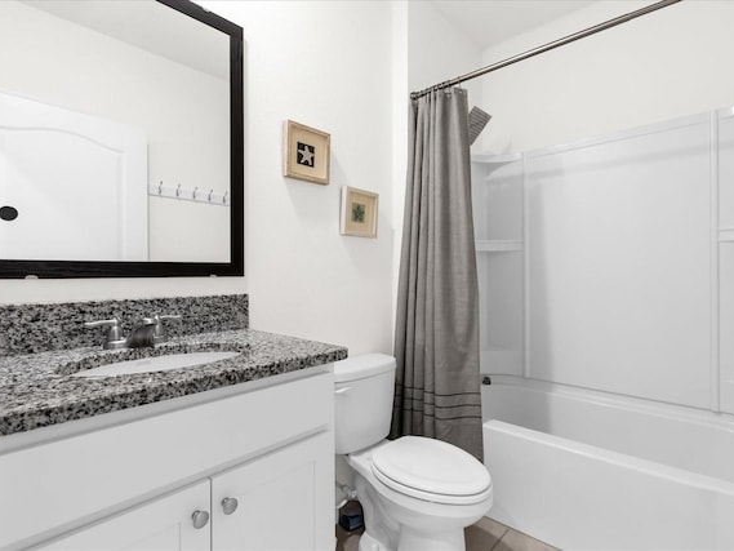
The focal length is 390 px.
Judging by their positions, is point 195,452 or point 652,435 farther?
point 652,435

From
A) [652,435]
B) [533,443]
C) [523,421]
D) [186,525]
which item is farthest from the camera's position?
[523,421]

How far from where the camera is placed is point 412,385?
1820 millimetres

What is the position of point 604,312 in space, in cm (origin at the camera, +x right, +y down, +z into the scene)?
(131, 21, 212)

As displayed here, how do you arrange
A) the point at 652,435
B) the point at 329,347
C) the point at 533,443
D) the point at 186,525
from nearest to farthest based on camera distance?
the point at 186,525
the point at 329,347
the point at 533,443
the point at 652,435

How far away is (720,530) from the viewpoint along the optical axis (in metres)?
1.22

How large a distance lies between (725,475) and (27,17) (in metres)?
2.95

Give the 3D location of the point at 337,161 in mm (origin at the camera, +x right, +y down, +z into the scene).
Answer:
(-132, -514, 1783)

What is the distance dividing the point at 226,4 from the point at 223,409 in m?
1.39

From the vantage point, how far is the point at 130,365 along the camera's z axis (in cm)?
102

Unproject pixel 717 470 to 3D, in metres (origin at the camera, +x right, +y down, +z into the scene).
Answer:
(1.57, 0.87, 1.71)

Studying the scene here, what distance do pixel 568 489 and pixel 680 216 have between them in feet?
4.68

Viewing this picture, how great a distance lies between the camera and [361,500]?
1.61m

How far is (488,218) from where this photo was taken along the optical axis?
2.60 metres

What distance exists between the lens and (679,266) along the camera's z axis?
1910 millimetres

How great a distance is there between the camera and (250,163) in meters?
1.47

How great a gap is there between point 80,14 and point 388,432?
178cm

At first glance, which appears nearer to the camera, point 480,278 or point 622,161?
point 622,161

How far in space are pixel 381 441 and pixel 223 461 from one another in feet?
3.21

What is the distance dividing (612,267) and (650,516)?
1.21 meters

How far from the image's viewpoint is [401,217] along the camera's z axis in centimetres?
203

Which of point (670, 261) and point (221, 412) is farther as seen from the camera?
point (670, 261)

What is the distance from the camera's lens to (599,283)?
214 cm
